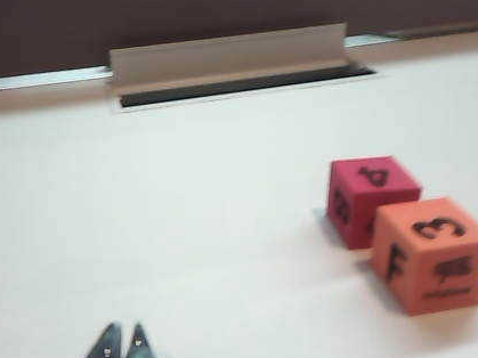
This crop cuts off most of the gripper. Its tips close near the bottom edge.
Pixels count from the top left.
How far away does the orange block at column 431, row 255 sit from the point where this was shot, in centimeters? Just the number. 31.1
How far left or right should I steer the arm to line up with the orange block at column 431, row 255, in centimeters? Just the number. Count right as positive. +16.0
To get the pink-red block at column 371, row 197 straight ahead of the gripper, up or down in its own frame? down
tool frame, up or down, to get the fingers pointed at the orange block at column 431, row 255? down
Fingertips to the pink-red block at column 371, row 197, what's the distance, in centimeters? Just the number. 31.5
